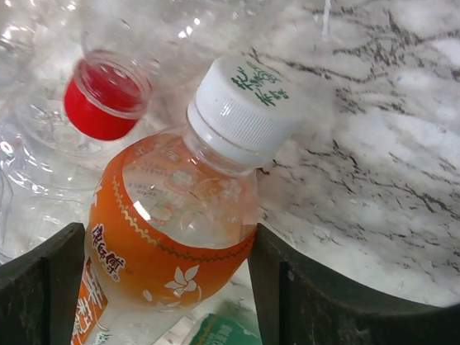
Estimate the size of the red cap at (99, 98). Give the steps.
True span ≈ 3.0 cm
Endpoints: (68, 83), (138, 118)
Span in the image = sqrt((138 - 68)^2 + (118 - 83)^2) = 78 px
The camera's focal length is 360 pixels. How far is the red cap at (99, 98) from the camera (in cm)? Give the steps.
Depth = focal length * true span / span in the image = 360 * 3.0 / 78 = 13.8 cm
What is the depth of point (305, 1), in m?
0.125
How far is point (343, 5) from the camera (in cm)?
12.0
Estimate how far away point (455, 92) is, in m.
0.114
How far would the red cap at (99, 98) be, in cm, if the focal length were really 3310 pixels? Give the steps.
Depth = focal length * true span / span in the image = 3310 * 3.0 / 78 = 127.3 cm
